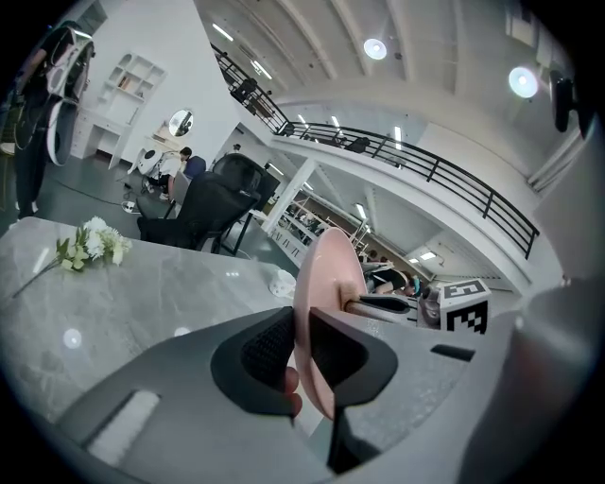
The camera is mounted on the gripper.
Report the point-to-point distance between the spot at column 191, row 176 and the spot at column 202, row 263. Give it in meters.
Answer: 3.23
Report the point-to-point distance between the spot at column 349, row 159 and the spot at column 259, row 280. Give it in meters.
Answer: 3.21
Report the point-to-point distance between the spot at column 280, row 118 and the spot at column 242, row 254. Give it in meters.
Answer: 5.09
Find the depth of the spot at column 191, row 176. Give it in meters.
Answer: 2.53
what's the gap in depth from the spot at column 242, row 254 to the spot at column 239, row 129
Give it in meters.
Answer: 1.64
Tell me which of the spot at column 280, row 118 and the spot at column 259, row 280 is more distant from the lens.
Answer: spot at column 280, row 118
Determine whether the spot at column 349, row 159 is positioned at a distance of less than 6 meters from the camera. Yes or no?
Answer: Yes.
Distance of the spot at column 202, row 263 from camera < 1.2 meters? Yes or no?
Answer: Yes.
